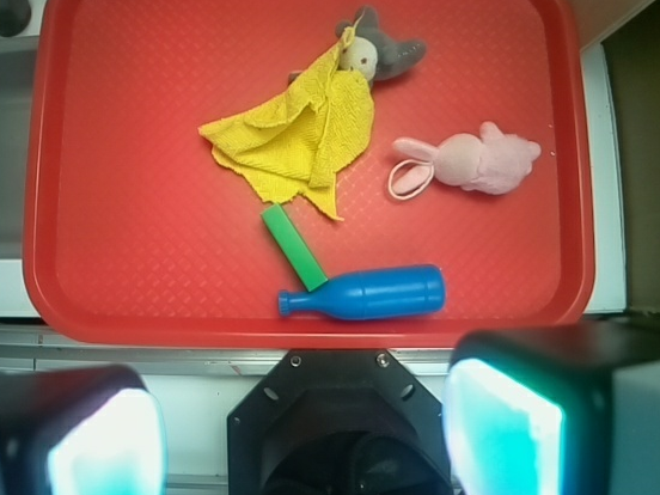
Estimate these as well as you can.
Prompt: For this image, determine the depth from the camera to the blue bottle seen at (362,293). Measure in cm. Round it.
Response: The blue bottle seen at (362,293) sits about 26 cm away.

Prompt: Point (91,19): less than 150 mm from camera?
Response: No.

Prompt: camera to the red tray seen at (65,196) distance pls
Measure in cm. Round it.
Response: Roughly 27 cm from the viewpoint.

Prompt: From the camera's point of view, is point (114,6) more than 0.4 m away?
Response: No.

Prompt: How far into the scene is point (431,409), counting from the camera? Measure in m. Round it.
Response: Maybe 0.28 m.

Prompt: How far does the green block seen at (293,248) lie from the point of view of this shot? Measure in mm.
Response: It's about 255 mm away.

